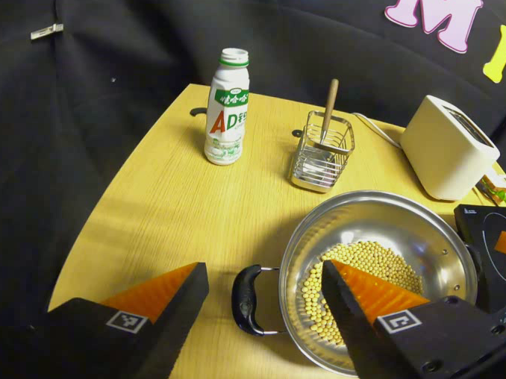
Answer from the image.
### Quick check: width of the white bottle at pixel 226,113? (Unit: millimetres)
Approximately 55 millimetres

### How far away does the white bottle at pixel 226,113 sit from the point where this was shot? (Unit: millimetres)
Approximately 317 millimetres

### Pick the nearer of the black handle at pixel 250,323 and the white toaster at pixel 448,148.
The black handle

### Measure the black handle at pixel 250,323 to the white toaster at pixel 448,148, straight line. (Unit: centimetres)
Approximately 46.7 centimetres

